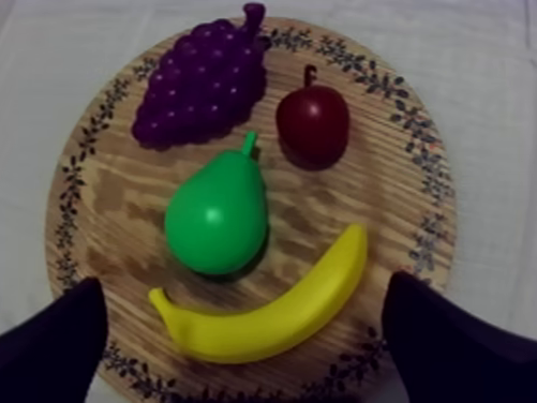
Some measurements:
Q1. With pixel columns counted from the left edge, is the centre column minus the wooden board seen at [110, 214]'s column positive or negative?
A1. Positive

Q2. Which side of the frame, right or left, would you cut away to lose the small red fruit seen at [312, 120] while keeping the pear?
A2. Right

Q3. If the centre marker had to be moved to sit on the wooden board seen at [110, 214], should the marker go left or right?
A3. Left

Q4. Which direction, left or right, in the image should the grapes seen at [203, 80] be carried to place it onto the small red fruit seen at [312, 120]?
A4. Right

